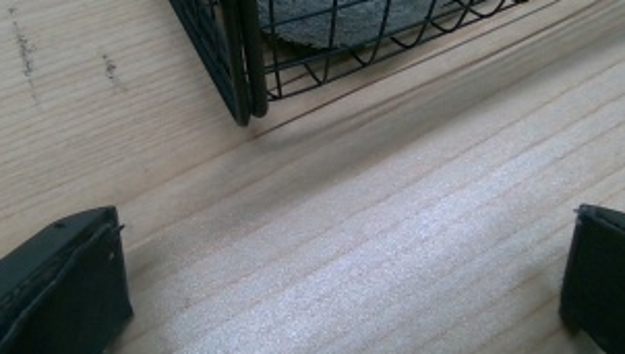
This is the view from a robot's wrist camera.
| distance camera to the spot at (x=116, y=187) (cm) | 11 |
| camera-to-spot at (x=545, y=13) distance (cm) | 14 |
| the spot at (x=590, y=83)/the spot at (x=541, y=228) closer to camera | spot at (x=541, y=228) |
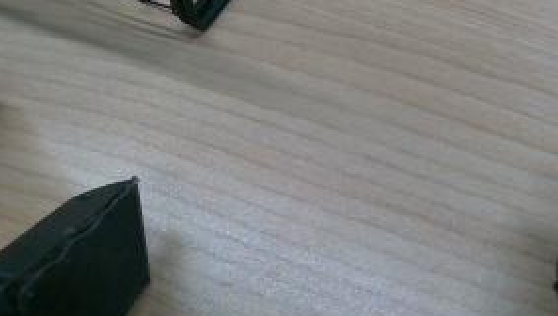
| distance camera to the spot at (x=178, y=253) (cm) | 10 |
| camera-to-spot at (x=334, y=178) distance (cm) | 11 |
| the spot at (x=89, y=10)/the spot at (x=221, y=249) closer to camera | spot at (x=221, y=249) |
